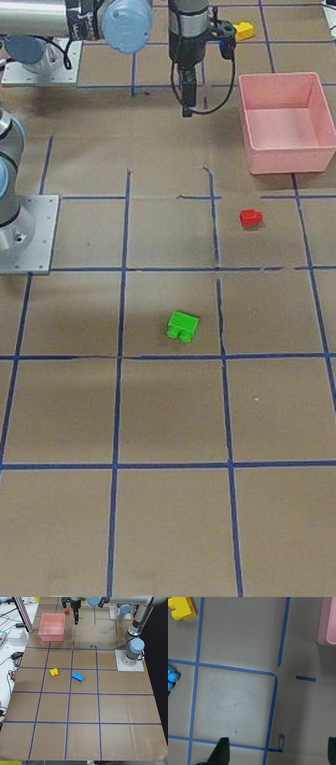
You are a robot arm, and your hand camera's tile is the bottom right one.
Input: After going 7 in forward, am I still short of the yellow brick at column 182, row 608?
Output: yes
Input: Left or right of the claw is the yellow brick at column 182, row 608?
Output: left
Input: As the gripper's camera sees it, which way, up or down, to aim at the yellow brick at column 182, row 608?
Output: up
